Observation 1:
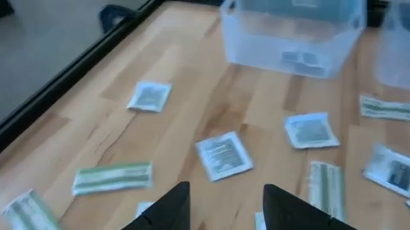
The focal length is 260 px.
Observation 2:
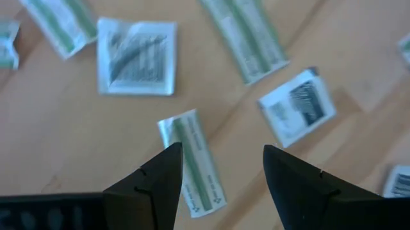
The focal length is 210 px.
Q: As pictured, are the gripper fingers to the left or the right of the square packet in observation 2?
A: left
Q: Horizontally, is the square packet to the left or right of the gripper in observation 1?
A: right
